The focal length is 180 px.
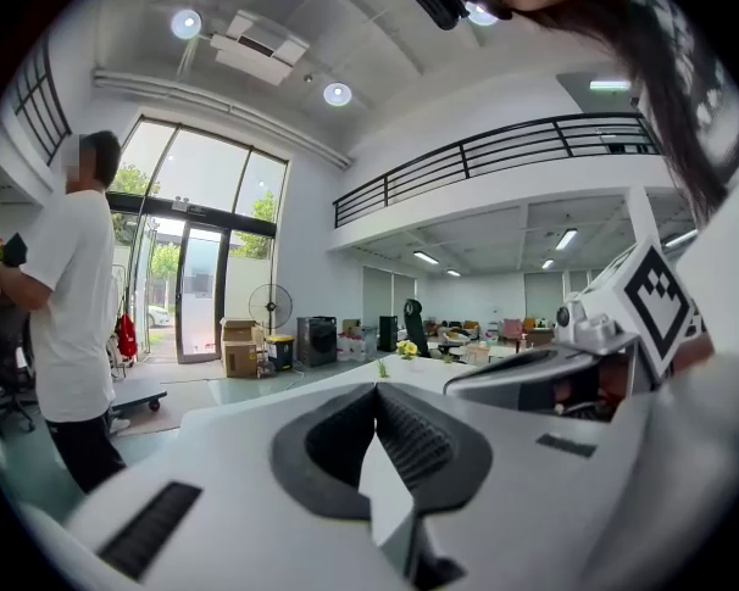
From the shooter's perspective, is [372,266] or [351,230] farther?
[372,266]

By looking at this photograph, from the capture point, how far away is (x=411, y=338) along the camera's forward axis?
164.3cm

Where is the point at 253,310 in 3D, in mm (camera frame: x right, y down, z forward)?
(-1979, 252, 2823)

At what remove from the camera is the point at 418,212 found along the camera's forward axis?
2.605m

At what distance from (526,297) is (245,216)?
839.8 cm

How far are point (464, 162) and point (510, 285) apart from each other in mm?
5138

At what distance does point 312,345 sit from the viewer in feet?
9.892

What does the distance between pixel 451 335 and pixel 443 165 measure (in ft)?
16.933

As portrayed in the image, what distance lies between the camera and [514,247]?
3.503 meters

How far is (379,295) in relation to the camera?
5260 mm

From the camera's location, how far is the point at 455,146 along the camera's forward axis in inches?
87.16

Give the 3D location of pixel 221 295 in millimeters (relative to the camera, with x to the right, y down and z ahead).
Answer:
(-2565, 6, 2686)

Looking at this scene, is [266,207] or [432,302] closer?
[266,207]

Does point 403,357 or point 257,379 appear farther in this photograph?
point 257,379

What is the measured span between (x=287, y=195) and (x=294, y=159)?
97.3 cm

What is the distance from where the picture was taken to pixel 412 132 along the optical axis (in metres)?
2.742

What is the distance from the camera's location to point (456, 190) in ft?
7.226

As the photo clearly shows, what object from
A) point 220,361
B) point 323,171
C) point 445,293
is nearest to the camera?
point 220,361

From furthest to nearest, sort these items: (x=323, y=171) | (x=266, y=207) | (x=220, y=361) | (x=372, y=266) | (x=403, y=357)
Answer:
(x=372, y=266) → (x=323, y=171) → (x=266, y=207) → (x=220, y=361) → (x=403, y=357)

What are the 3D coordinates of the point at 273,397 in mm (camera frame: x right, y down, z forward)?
(-350, 375, 578)

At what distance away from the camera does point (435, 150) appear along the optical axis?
2421 millimetres

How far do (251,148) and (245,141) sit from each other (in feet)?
0.615

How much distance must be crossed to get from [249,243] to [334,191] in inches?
92.09
